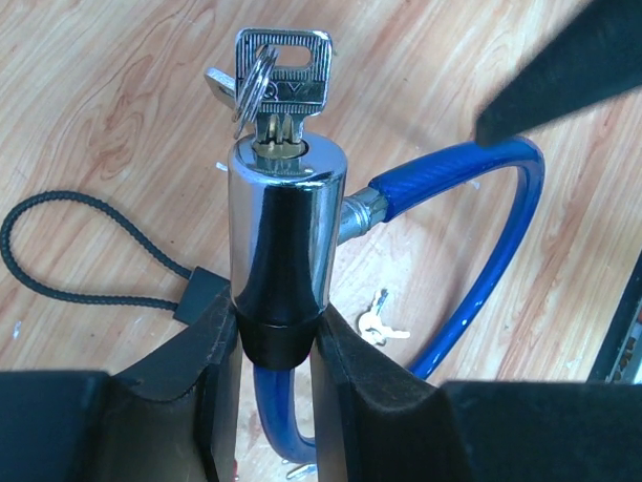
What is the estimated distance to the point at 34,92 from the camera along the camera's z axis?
25.2cm

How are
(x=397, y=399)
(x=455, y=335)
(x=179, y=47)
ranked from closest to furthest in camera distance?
1. (x=397, y=399)
2. (x=179, y=47)
3. (x=455, y=335)

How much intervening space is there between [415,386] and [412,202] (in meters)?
0.065

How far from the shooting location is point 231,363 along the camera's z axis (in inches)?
3.97

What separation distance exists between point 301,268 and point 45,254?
8.40 inches

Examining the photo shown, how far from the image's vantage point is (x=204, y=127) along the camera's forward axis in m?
0.280

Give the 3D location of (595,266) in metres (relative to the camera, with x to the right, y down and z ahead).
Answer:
(0.205, 0.019, 0.358)

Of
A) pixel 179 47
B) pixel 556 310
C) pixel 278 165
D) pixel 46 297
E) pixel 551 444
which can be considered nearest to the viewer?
pixel 551 444

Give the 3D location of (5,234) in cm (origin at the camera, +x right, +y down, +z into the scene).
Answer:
(-17.7, -0.4, 23.8)

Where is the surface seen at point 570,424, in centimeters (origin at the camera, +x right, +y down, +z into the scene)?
(1.8, 1.3, 3.4)

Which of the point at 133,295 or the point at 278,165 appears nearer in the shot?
the point at 278,165

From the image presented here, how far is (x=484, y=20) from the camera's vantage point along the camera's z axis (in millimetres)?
348

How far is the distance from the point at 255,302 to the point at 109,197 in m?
0.194

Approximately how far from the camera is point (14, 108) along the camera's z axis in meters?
0.248

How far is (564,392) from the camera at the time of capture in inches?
1.41

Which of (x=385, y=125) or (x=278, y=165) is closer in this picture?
(x=278, y=165)

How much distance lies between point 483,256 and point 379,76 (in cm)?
14.6

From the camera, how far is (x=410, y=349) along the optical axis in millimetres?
308

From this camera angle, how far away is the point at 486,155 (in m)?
0.152

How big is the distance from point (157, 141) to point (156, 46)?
0.198ft

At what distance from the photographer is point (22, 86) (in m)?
0.250

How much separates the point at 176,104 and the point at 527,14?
27.5 cm

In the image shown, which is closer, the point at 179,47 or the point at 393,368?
the point at 393,368
